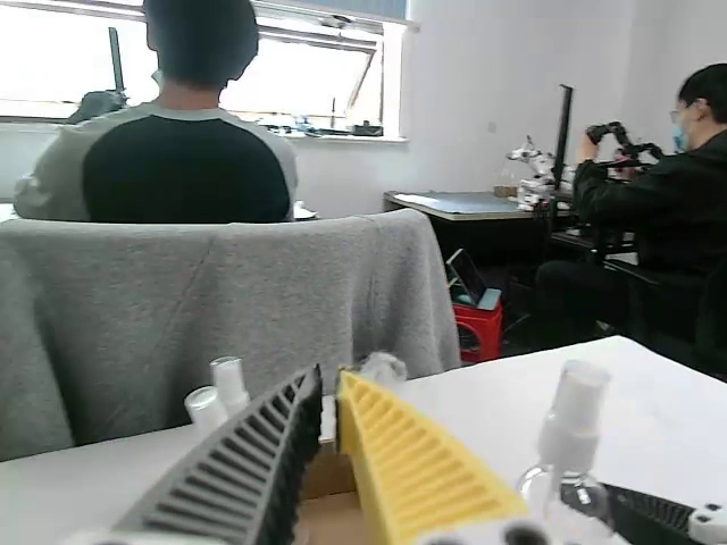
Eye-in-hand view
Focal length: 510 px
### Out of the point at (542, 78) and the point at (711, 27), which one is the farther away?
the point at (542, 78)

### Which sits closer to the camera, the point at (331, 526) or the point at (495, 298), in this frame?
the point at (331, 526)

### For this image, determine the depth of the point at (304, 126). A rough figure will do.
2.6 m

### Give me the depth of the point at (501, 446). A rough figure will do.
0.5 m

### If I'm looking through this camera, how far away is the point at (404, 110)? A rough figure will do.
2.7 m

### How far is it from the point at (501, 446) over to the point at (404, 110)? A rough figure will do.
2.5 m

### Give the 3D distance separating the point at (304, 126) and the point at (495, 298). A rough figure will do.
1.3 m

